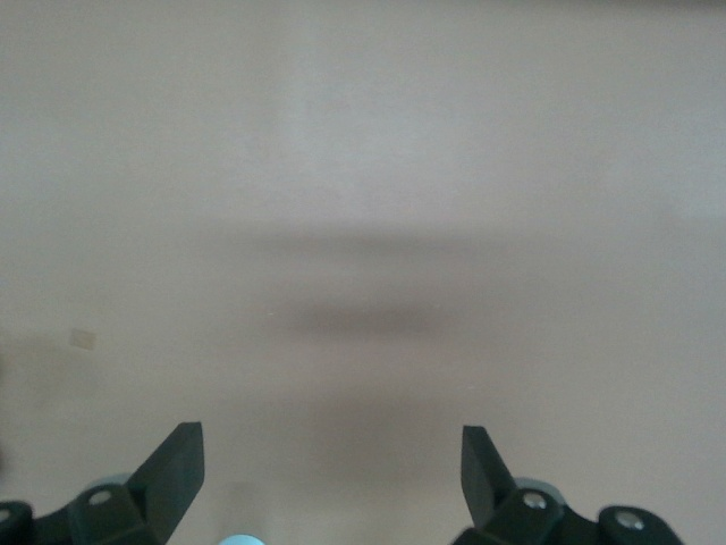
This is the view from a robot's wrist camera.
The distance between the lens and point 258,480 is 0.584 m.
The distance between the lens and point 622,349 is 0.558 m.
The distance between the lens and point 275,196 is 0.513 m.
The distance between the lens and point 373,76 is 0.490 m.
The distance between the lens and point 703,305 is 0.549 m.
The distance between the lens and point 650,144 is 0.510 m.
